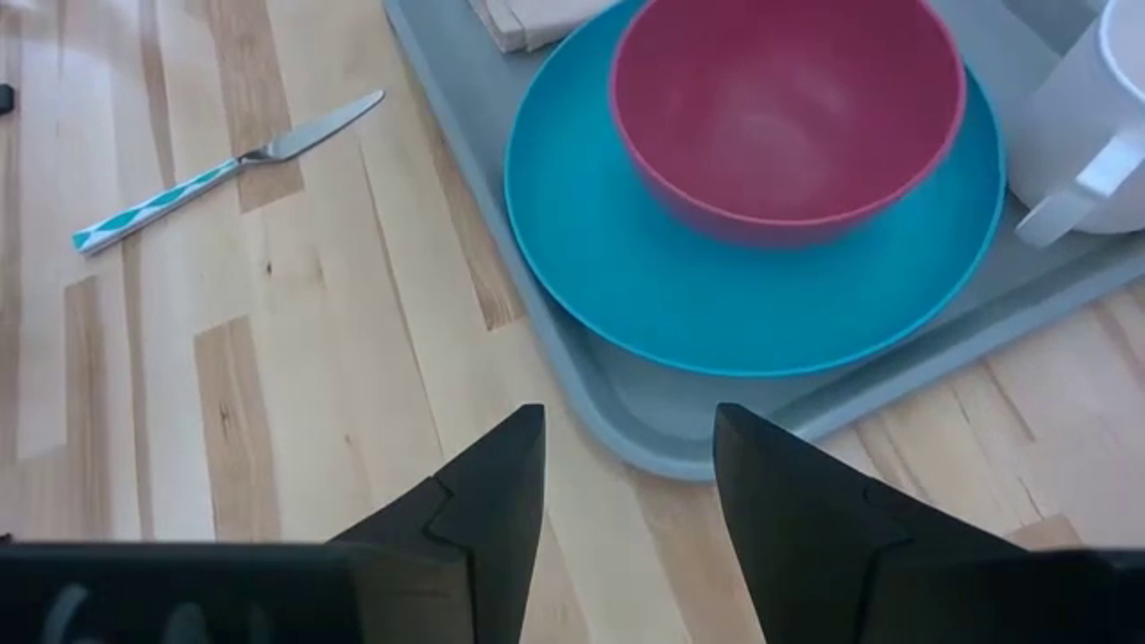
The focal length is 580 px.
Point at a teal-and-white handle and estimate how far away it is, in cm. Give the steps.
Position in the image: (110, 231)
Edges: (76, 246), (238, 169)
Size in the image = sqrt((238 - 76)**2 + (246 - 169)**2) = 179 px
True size ~ 11.7 cm
Depth = focal length * true size / size in the image = 580 * 11.7 / 179 = 37.9 cm
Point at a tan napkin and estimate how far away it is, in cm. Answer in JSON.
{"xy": [534, 29], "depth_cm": 38.5}
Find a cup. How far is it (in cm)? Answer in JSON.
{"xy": [1079, 133], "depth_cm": 25.5}
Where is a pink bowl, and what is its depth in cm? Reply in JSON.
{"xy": [789, 99], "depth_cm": 32.1}
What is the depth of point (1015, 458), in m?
0.274
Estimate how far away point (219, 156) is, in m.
0.407
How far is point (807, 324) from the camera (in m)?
0.297
